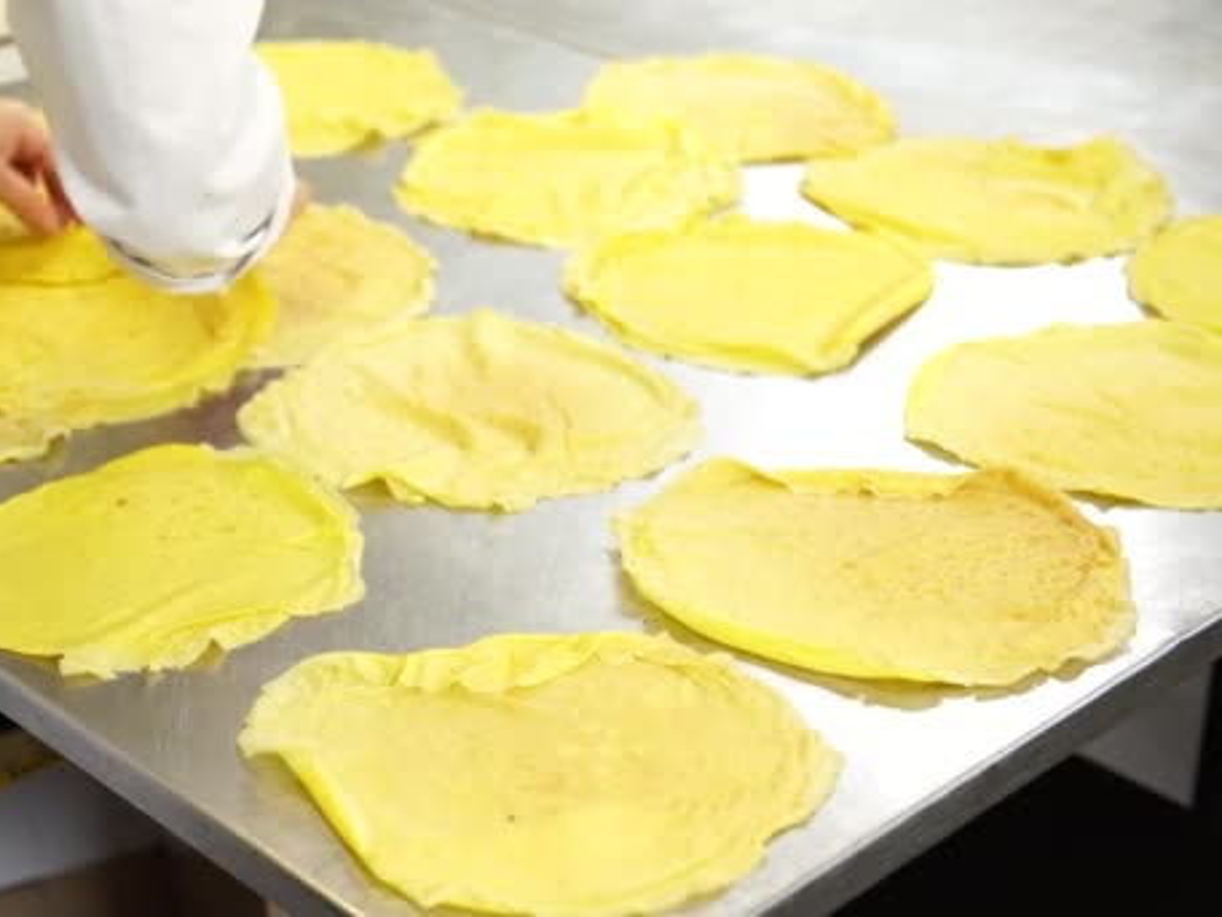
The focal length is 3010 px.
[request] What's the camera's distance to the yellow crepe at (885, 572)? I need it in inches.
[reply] ~59.9 inches.
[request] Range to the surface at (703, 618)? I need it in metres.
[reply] ~1.489 metres.
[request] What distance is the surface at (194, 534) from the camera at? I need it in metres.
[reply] ~1.601 metres.
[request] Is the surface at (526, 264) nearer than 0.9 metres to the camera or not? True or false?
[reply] False.
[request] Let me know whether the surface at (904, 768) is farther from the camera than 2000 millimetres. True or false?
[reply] False.
